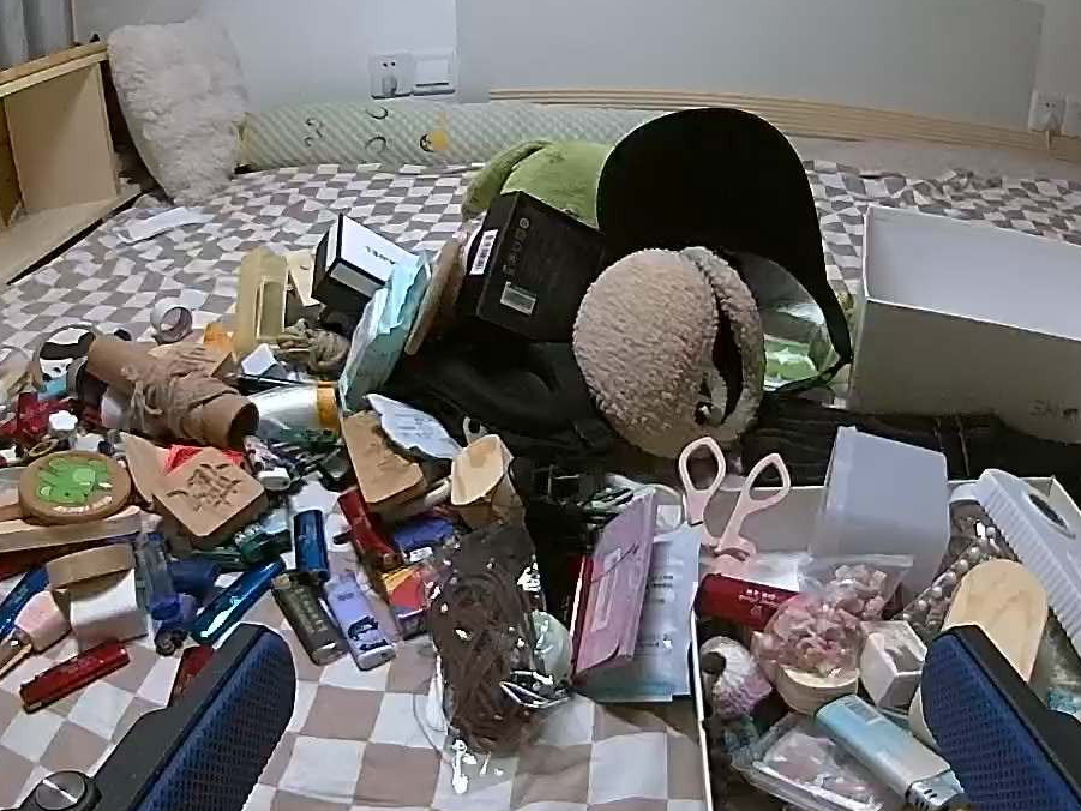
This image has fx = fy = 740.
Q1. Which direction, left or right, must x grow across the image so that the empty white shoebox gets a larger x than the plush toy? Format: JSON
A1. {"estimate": "right"}

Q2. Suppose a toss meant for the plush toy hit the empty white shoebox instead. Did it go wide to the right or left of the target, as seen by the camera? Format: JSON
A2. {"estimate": "right"}

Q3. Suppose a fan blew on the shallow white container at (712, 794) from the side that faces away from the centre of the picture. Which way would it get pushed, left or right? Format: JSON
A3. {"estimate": "left"}

